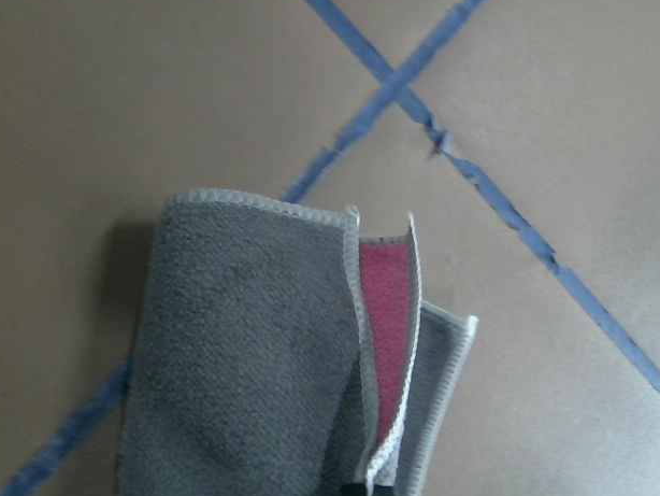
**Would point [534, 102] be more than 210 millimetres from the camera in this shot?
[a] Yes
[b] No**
a

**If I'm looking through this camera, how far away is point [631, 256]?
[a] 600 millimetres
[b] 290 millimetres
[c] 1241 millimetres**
b

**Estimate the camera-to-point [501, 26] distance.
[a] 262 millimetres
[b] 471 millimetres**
a

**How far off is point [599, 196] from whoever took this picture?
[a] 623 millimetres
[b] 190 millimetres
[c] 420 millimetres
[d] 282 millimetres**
d

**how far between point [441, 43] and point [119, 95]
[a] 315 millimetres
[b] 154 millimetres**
b

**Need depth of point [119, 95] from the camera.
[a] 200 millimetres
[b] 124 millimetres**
a

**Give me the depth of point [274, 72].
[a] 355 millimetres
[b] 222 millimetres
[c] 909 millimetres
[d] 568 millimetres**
b

